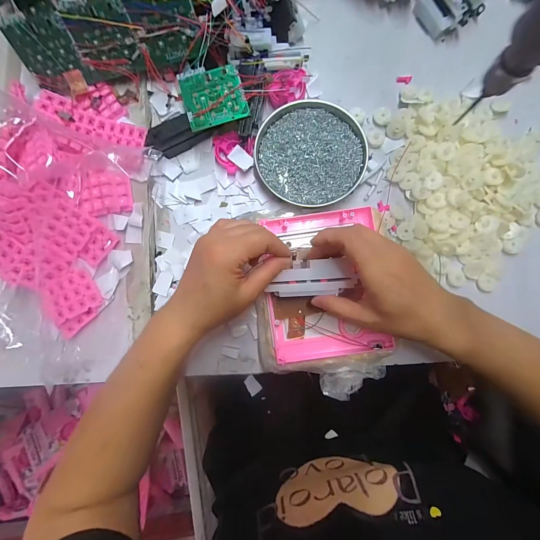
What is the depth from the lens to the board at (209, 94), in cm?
33.0
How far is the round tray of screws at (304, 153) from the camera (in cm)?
34.8
